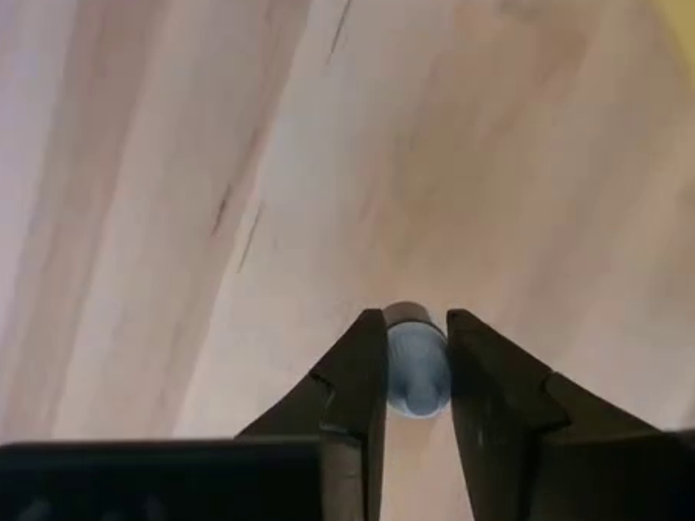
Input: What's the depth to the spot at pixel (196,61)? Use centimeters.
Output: 16.5 centimeters
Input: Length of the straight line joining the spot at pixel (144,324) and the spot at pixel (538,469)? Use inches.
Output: 6.1 inches
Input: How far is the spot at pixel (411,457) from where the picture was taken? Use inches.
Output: 7.3 inches
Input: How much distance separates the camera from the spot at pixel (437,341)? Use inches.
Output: 4.0 inches
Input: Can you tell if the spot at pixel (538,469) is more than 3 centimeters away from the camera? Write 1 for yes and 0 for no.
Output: 1
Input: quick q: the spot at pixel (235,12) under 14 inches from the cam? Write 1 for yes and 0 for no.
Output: 1
